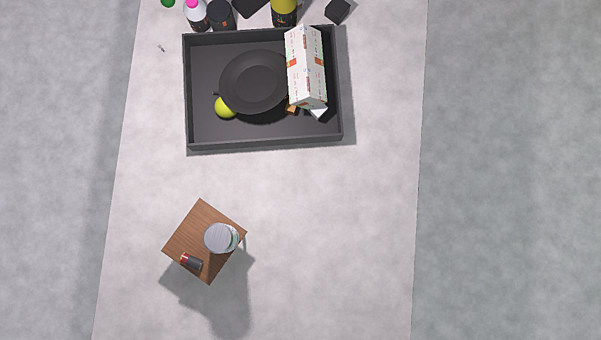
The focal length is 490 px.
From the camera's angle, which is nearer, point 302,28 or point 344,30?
point 302,28

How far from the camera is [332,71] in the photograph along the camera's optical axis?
135.0 cm

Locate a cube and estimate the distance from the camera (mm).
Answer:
[318, 111], 1276 mm

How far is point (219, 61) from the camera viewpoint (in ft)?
4.434

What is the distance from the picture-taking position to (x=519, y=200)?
2103 millimetres

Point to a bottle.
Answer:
(197, 15)

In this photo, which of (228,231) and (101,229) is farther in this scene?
(101,229)

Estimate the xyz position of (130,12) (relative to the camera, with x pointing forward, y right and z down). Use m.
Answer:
(2.211, -0.766, -0.709)

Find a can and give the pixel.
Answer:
(220, 238)

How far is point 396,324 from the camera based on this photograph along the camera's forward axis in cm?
125.5

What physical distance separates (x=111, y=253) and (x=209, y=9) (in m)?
0.677

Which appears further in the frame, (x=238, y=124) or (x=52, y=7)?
(x=52, y=7)

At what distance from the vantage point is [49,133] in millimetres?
2125

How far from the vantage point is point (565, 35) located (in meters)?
2.216

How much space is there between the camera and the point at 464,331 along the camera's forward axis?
6.628 feet

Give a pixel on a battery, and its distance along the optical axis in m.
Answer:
(191, 261), 1.140 m

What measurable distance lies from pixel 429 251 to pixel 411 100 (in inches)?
36.58

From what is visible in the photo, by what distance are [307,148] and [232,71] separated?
0.283m

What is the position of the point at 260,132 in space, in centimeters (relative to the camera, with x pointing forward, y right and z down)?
(132.3, -10.8, -10.2)

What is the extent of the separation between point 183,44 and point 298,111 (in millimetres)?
347

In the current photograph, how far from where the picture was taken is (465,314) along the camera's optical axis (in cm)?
203.0
